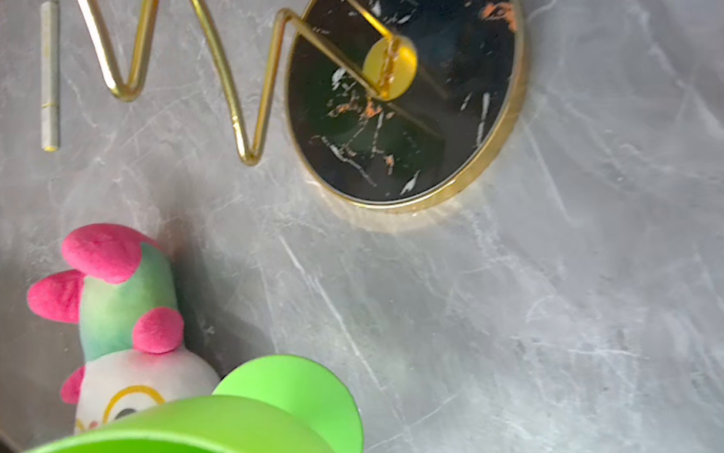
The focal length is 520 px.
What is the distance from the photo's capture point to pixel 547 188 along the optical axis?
284 millimetres

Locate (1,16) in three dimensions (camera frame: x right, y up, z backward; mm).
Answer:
(-374, 200, -579)

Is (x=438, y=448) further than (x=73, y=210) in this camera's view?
No

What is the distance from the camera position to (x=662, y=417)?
243mm

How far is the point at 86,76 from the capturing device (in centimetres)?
49.8

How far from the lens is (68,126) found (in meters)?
0.51

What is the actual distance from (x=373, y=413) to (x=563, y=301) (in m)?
0.13

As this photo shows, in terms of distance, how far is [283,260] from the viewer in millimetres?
366

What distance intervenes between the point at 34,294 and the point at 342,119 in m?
0.26

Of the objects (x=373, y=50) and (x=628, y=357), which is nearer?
(x=628, y=357)

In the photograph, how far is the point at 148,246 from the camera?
37.4 cm

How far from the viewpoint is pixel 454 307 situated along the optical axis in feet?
0.99

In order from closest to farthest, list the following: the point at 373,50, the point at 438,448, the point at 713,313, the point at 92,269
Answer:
1. the point at 713,313
2. the point at 438,448
3. the point at 373,50
4. the point at 92,269

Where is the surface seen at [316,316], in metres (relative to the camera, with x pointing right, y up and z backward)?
(-0.031, -0.058, -0.349)

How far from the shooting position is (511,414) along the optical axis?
0.28 meters

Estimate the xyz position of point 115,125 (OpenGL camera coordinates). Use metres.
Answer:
(-0.215, 0.080, -0.472)

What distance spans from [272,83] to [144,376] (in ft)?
0.68

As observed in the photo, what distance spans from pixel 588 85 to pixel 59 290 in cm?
37.4

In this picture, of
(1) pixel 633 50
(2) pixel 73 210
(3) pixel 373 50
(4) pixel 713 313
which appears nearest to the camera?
(4) pixel 713 313

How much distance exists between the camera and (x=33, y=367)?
50.2 cm

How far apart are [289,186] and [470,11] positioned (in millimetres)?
158

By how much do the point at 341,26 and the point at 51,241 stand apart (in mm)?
353

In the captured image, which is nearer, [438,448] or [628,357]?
[628,357]
